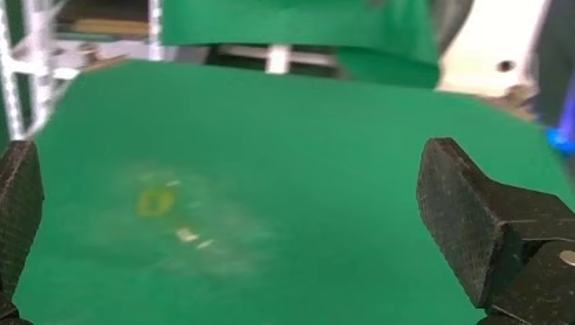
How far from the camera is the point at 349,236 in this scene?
56.8 centimetres

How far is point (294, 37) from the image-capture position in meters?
1.331

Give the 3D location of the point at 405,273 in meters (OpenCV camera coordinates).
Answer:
(0.098, 0.094, 0.544)

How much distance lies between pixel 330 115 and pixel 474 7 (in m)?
1.185

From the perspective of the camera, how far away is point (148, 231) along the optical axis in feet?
1.739

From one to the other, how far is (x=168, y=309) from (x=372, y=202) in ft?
0.780

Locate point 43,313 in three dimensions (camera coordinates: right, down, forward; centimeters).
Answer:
(-18.7, 11.7, 44.3)

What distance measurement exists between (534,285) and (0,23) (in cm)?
153.3

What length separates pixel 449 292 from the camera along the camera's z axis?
53.6 centimetres

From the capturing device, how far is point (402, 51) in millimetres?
1256

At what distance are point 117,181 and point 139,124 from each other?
0.100m

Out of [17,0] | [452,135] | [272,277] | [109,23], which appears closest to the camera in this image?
[272,277]

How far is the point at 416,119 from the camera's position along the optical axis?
0.737m

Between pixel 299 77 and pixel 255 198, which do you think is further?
pixel 299 77

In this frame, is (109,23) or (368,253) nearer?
(368,253)

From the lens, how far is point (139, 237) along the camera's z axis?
52.2 centimetres

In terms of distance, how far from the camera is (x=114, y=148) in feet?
2.000

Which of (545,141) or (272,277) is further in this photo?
(545,141)

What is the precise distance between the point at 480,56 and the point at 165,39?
95.7 centimetres

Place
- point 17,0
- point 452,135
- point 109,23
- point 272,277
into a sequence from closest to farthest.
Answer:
point 272,277
point 452,135
point 109,23
point 17,0

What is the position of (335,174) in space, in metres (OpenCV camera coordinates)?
(0.047, 0.012, 0.635)

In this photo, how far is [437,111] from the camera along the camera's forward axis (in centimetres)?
75.8

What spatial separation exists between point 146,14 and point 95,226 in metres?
1.245
